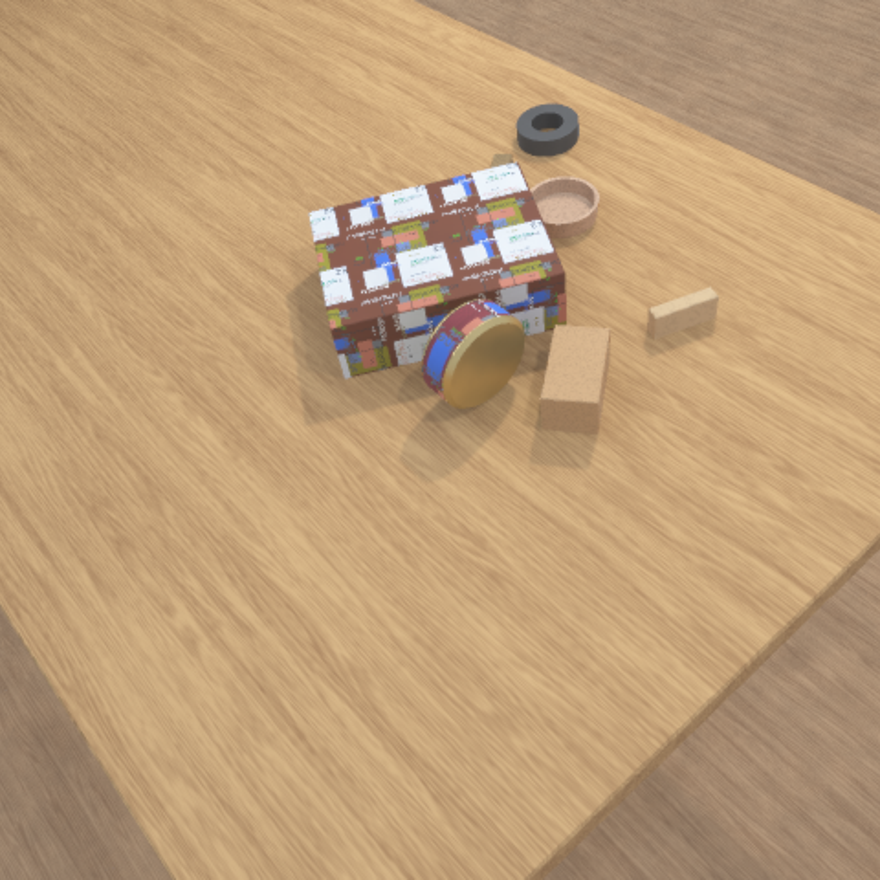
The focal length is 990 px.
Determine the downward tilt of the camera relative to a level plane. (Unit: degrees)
52
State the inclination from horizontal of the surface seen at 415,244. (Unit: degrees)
0
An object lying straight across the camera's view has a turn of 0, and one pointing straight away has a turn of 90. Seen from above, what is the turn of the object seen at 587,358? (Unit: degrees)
78
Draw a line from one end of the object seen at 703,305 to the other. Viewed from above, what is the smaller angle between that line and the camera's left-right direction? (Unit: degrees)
19
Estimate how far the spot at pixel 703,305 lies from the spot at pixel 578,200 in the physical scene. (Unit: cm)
19.0
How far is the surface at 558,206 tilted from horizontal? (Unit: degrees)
0
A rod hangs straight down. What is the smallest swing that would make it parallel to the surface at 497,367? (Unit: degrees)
0
